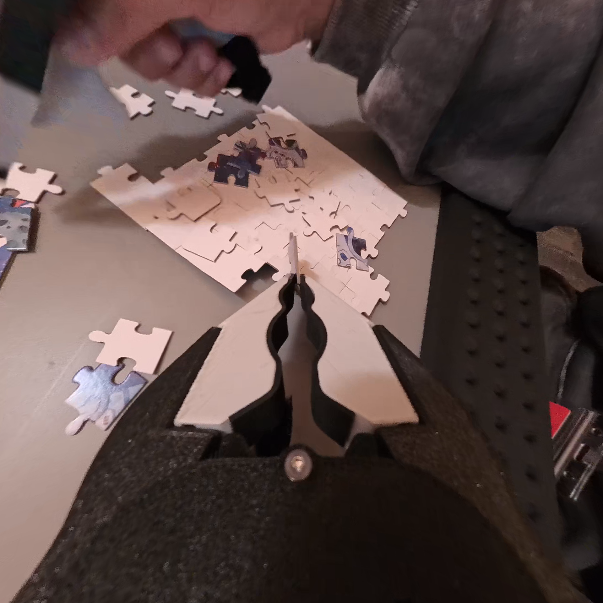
farther from viewpoint point x=474, y=332 vs the plain grey-beige counter near x=81, y=267: point x=474, y=332
farther from viewpoint point x=73, y=486 vs point x=134, y=308: point x=134, y=308
farther from viewpoint point x=554, y=144 vs point x=87, y=385: point x=554, y=144
farther from viewpoint point x=563, y=12 vs point x=271, y=296: point x=563, y=12
distance the plain grey-beige counter near x=81, y=267 to point x=73, y=486 (centimeters): 12.2
